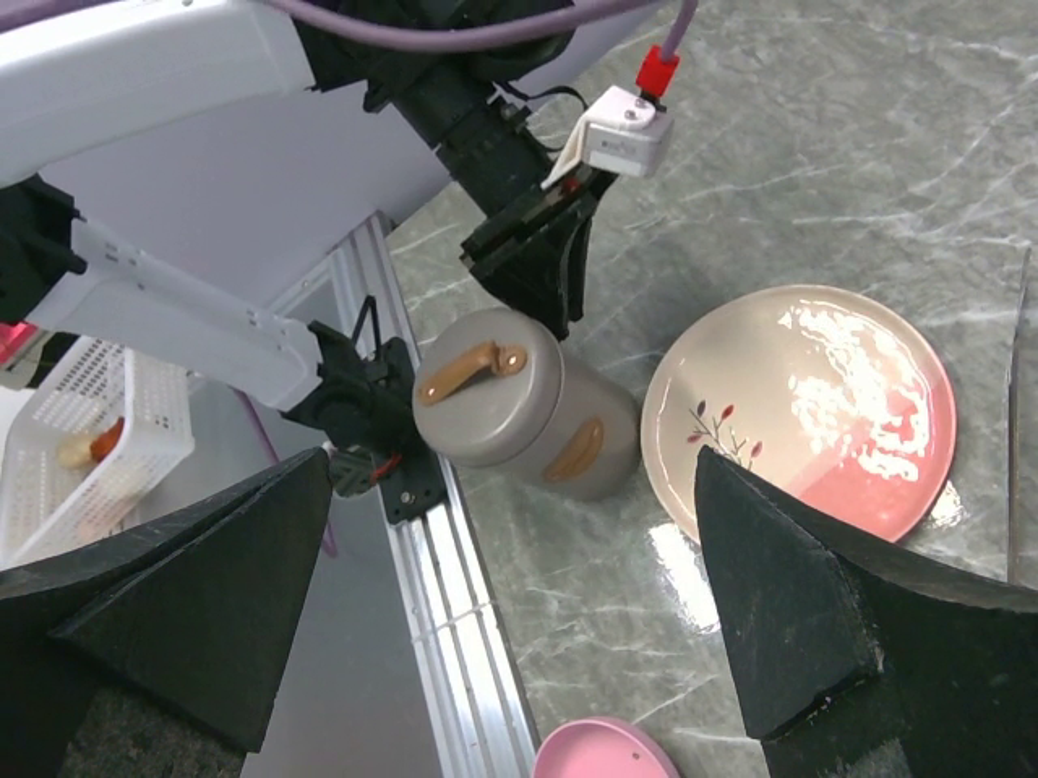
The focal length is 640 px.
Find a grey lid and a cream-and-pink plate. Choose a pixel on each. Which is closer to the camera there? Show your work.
Grey lid: at (495, 414), depth ≈ 39.2 cm
Cream-and-pink plate: at (805, 381), depth ≈ 45.5 cm
Compare the depths: 39.2 < 45.5
Closer to the camera: grey lid
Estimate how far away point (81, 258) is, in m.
0.375
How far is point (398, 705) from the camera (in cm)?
55.5
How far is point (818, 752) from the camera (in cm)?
8.4
